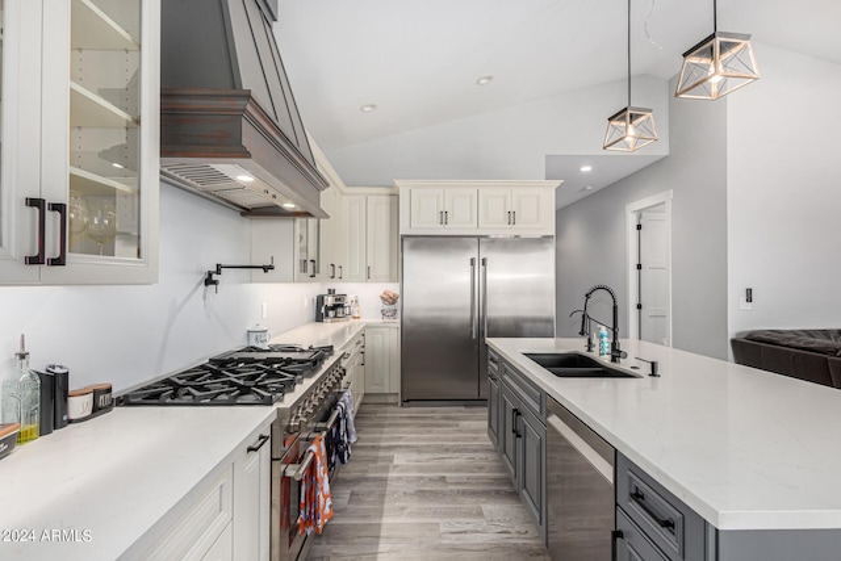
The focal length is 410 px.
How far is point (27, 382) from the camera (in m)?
1.150
